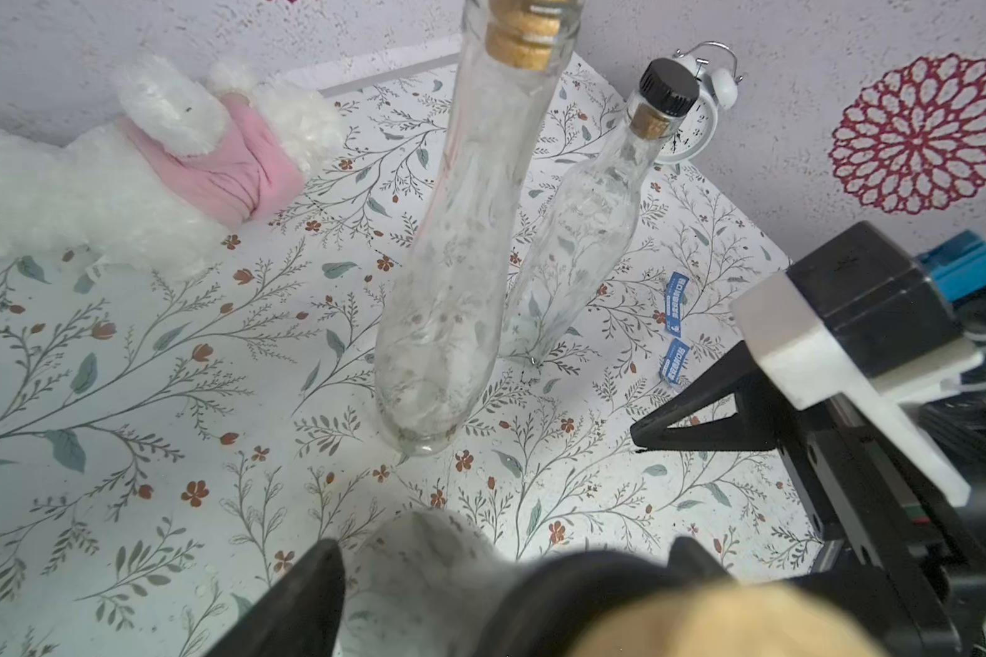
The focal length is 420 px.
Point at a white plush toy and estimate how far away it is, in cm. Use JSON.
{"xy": [160, 180], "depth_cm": 29.9}
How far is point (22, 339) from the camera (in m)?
0.31
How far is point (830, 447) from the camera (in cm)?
17.2
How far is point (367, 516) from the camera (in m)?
0.32
